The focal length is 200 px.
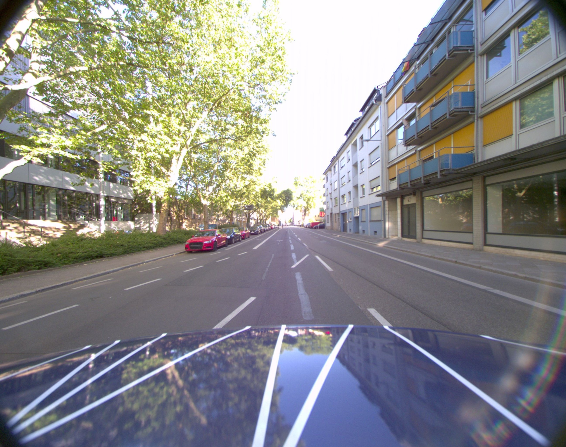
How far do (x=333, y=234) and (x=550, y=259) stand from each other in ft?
68.5

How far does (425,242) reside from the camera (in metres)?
12.6

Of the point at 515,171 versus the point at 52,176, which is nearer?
the point at 515,171

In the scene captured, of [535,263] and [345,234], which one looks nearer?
[535,263]

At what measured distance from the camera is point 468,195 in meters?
11.0

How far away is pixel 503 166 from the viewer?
24.4 feet

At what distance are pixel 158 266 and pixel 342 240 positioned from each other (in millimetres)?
15423

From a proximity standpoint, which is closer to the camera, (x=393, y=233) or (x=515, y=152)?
(x=515, y=152)

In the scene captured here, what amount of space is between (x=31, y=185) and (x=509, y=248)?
106ft

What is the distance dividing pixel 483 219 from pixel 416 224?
4.70 metres

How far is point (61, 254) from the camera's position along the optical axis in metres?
8.12

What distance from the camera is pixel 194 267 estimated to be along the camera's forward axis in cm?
849

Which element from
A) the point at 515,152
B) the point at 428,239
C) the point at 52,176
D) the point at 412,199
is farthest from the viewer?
the point at 52,176

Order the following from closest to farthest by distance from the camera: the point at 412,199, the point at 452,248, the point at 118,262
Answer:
the point at 118,262 → the point at 452,248 → the point at 412,199

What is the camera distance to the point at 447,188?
10.8 metres

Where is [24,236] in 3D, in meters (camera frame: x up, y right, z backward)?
(-0.59, -14.86, -11.38)

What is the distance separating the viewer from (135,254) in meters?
11.4

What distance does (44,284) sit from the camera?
6209 millimetres

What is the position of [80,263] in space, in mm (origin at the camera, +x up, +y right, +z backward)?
(-1593, -8597, -8381)

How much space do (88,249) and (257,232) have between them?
76.1ft

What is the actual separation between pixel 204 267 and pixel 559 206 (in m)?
25.1

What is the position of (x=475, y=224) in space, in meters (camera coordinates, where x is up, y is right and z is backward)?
(0.04, 8.81, -9.16)

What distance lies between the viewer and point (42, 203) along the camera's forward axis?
18.6m
